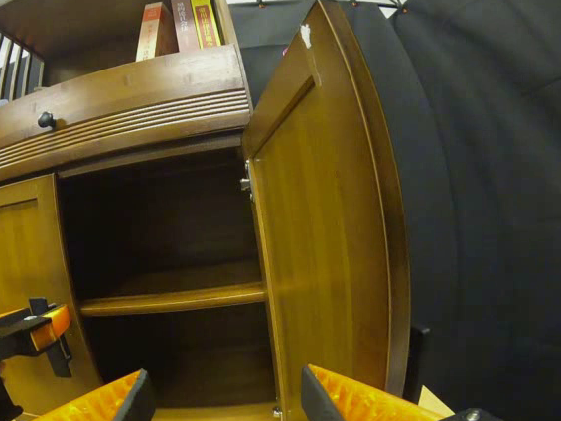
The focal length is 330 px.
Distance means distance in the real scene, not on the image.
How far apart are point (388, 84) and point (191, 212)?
0.819 meters

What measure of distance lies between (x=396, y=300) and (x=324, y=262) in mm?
72

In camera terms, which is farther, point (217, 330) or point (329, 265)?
point (217, 330)

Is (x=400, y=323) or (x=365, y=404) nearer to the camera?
(x=365, y=404)

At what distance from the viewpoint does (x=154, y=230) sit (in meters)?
0.796

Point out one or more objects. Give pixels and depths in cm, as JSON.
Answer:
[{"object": "wooden shoe cabinet", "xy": [132, 128], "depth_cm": 38.3}]

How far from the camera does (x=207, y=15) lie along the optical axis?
0.559 m

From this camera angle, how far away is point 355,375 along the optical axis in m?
0.144

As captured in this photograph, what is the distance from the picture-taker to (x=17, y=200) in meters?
0.356

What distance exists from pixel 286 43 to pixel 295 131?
0.966m

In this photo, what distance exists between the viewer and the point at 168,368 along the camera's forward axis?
68.8cm

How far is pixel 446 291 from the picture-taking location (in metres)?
0.954

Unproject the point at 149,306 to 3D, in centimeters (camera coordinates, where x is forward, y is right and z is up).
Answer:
(39.5, -17.8, -15.2)

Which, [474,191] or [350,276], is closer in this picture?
[350,276]

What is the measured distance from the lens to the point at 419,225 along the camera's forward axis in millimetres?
961

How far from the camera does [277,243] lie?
32.4 cm

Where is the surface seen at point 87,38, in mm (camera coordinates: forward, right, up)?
(702, -545, 617)

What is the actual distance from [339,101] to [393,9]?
1.376m
